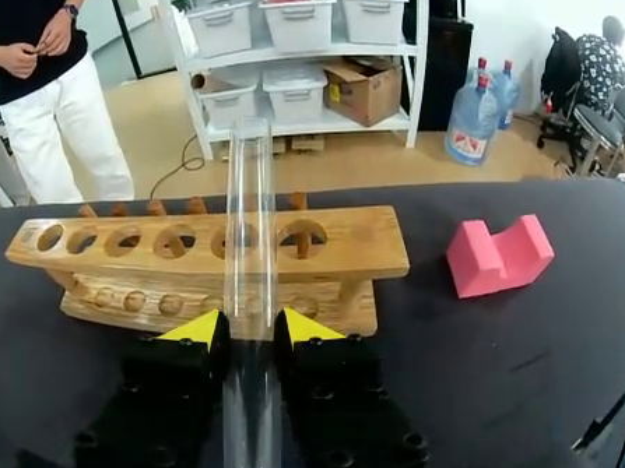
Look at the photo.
how about the wooden rack near [111, 245], is it farther than 7.1 cm from the camera
(Y/N)
Y
how about the surface at [95, 394], is it farther than 8 cm from the camera
(Y/N)
Y
how about the surface at [401, 203], is it farther than 50 cm from the camera
(Y/N)
N
how about the surface at [408, 20], is it farther than 60 cm from the camera
(Y/N)
Y
